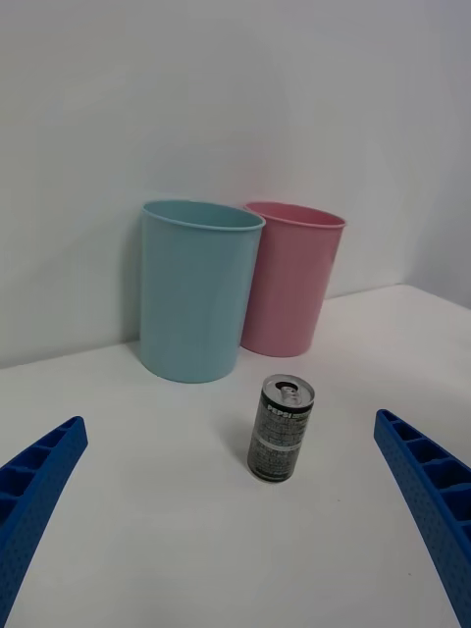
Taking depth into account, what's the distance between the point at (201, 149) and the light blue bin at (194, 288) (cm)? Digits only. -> 22.0
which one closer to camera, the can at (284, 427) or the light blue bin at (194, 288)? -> can
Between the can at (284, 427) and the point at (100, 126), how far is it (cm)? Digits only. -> 41.1
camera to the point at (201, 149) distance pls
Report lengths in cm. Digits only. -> 55.8
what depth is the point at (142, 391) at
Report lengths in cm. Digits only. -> 51.8
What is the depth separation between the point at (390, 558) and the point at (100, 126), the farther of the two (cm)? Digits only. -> 13.4
